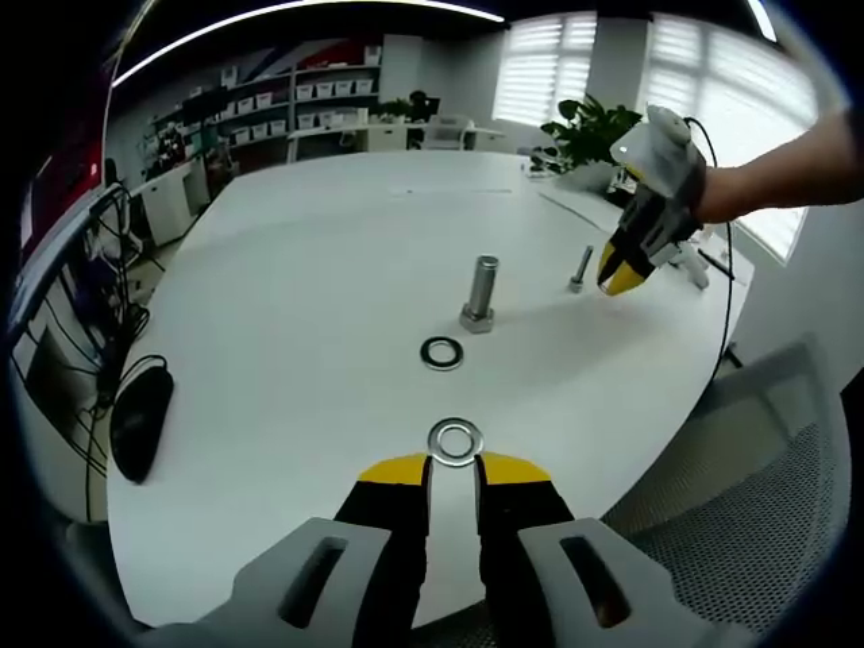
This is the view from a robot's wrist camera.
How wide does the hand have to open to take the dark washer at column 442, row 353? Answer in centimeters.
3.6 cm
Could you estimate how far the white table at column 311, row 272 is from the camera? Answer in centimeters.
30.7 cm
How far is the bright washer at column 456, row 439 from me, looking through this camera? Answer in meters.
0.185 m
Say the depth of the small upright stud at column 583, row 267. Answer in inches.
12.3 in
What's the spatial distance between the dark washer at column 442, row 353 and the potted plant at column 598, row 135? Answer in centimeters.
95.7 cm
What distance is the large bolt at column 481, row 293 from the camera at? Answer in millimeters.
239 mm
